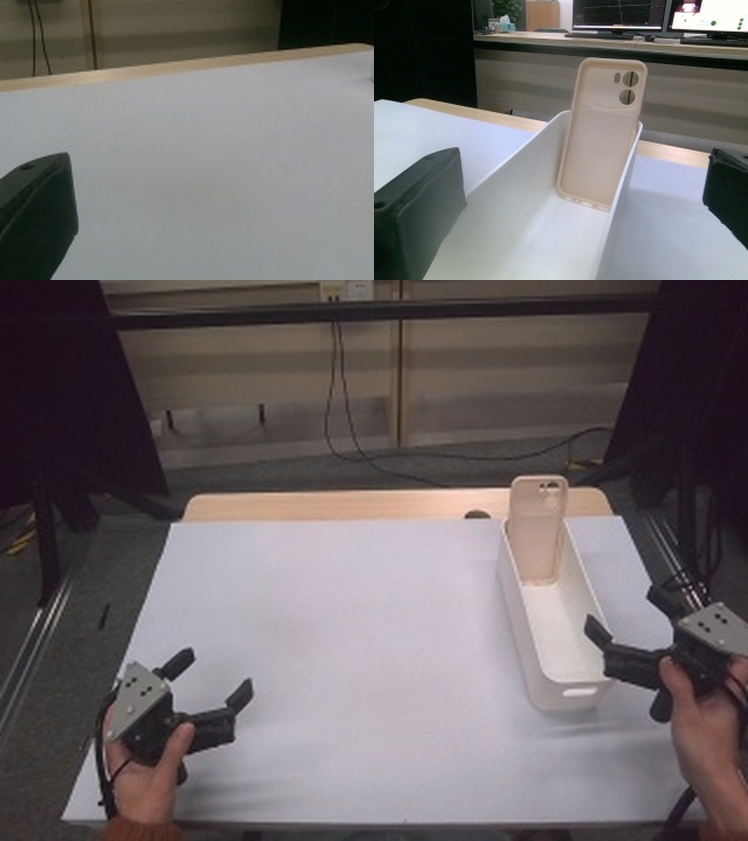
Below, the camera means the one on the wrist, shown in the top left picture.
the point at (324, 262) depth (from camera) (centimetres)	21.3
